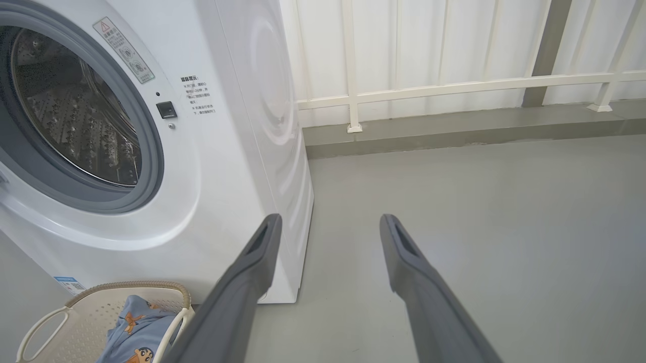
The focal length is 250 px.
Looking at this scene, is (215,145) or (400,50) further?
(400,50)

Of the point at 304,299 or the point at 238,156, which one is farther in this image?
the point at 304,299

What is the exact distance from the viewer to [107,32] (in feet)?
0.900

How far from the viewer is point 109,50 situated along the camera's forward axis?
287 mm

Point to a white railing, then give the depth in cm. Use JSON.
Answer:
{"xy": [454, 86], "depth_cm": 99.4}

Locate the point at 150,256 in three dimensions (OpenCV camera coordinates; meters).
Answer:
(-0.325, 0.139, 0.463)

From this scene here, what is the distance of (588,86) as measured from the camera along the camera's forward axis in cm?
99.7

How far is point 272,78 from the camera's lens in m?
0.472

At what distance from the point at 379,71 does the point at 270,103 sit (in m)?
0.733

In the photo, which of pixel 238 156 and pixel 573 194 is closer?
pixel 238 156

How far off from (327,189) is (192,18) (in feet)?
2.352

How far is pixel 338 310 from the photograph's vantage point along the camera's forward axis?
520 millimetres

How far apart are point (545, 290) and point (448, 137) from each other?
27.00 inches

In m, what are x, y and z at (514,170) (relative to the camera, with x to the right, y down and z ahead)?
(0.662, -0.043, 0.857)

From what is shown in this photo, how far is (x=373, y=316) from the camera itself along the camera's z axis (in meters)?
0.500

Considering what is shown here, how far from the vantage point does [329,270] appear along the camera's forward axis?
61.1 centimetres

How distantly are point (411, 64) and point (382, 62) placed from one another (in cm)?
11.6

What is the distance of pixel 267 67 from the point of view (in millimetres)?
451
